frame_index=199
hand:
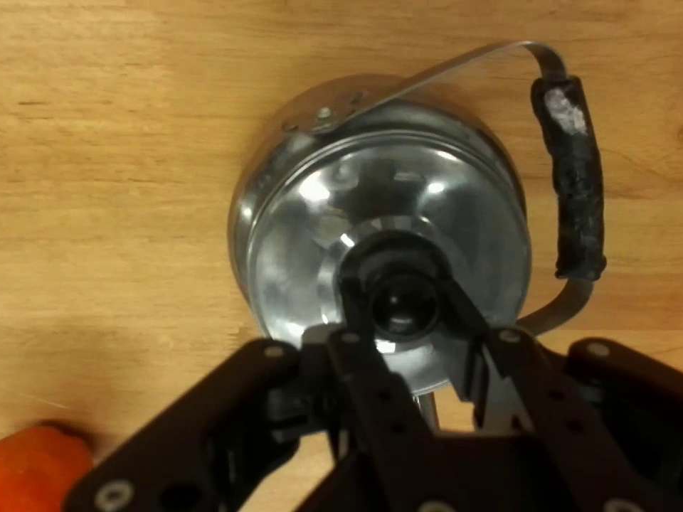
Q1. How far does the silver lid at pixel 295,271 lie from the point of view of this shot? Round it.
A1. 17 centimetres

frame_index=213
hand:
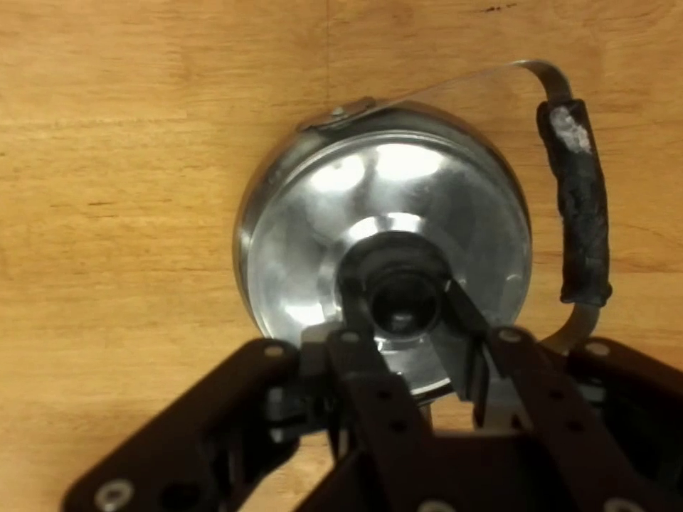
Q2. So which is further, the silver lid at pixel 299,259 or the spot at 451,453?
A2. The silver lid at pixel 299,259

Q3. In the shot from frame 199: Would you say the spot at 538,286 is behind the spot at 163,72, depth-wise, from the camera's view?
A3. Yep

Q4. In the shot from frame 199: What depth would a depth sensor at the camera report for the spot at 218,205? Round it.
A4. 25 centimetres

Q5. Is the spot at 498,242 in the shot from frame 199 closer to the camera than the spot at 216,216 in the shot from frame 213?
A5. Yep

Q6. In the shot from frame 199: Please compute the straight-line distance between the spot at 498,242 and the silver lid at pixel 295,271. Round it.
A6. 7 centimetres

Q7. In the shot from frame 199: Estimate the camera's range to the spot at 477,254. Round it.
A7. 18 centimetres

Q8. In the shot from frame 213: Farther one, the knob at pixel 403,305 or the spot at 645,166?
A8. The spot at 645,166

